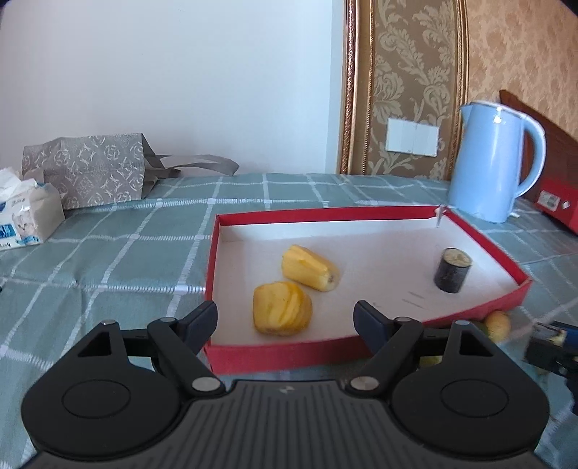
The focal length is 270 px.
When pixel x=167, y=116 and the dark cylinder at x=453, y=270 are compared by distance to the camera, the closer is the dark cylinder at x=453, y=270.
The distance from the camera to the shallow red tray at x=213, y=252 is 24 centimeters.
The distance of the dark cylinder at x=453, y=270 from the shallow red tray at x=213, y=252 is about 23 centimeters.
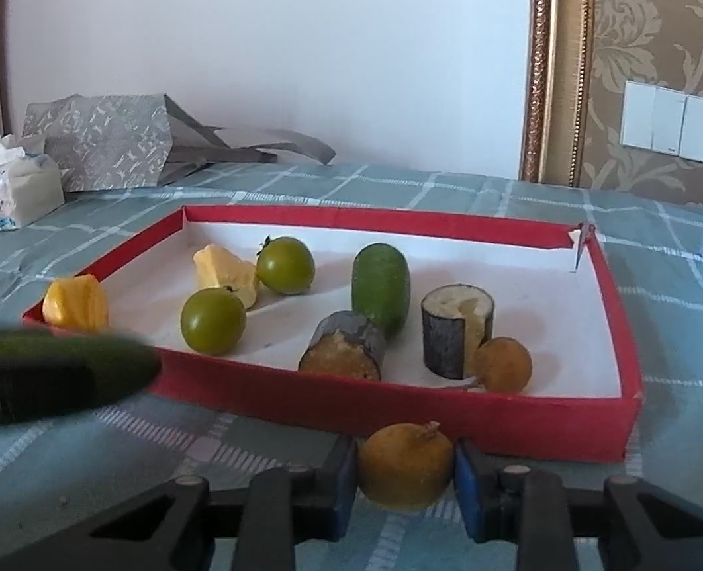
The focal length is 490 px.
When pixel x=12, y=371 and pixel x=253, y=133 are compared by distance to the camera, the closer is pixel x=12, y=371.
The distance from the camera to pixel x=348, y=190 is 53 centimeters.
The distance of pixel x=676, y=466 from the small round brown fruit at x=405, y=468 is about 14 centimeters.
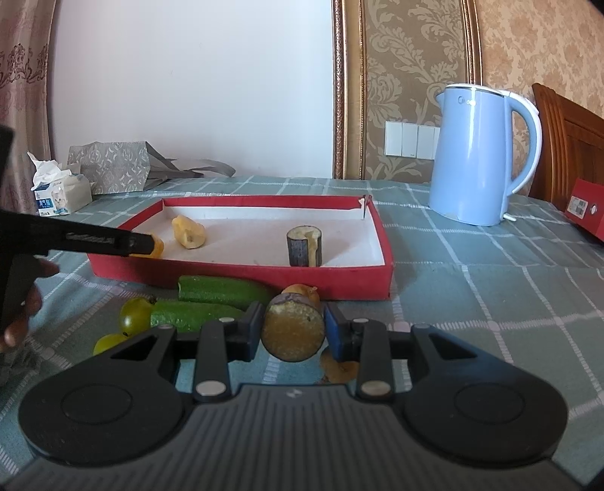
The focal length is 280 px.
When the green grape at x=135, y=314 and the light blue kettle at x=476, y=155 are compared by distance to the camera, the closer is the green grape.
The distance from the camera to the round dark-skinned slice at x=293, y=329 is 12 centimeters.
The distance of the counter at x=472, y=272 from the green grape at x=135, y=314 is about 33 centimeters.
